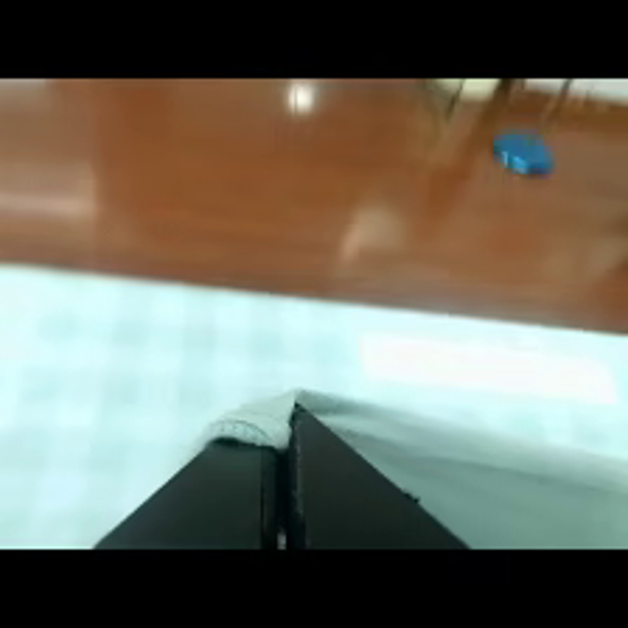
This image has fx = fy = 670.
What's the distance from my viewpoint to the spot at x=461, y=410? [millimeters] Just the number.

761

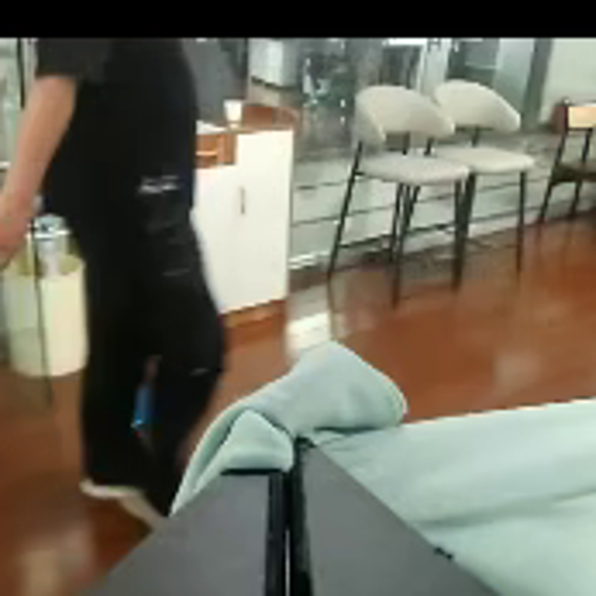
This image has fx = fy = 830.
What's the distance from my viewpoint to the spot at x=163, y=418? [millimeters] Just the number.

1512

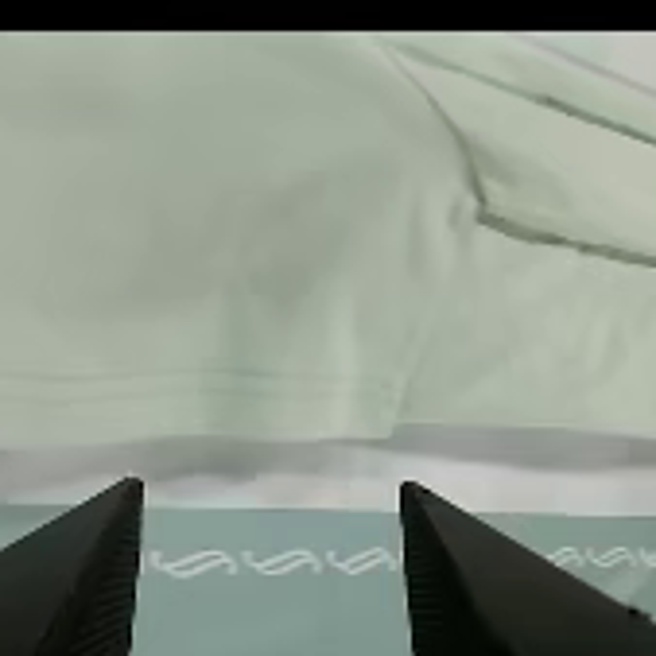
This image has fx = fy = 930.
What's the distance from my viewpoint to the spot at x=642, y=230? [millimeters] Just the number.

438

